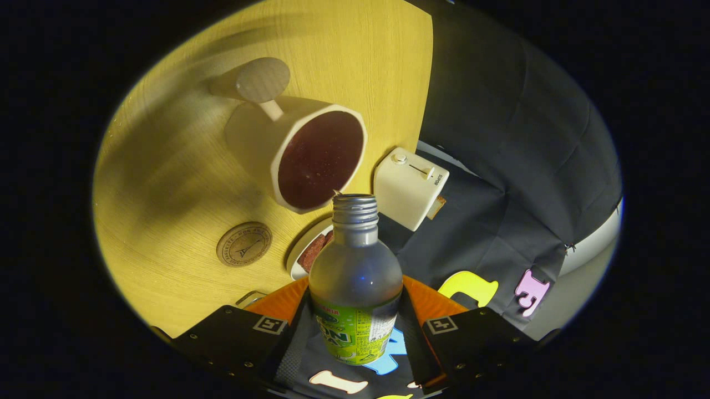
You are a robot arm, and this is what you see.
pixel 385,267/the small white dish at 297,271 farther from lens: small white dish at 297,271
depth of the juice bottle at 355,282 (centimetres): 9.3
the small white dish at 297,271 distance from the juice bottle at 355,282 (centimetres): 33.2
